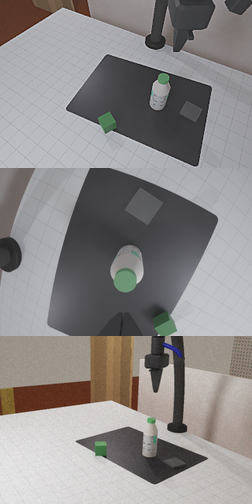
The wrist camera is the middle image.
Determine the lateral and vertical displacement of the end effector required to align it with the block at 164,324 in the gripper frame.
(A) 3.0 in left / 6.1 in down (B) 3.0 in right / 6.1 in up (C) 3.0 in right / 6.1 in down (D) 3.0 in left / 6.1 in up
C
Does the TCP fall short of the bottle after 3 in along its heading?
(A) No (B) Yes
B
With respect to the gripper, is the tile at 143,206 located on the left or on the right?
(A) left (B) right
B
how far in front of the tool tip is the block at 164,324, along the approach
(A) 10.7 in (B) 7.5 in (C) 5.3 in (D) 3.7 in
B
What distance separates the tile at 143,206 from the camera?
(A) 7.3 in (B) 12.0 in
B
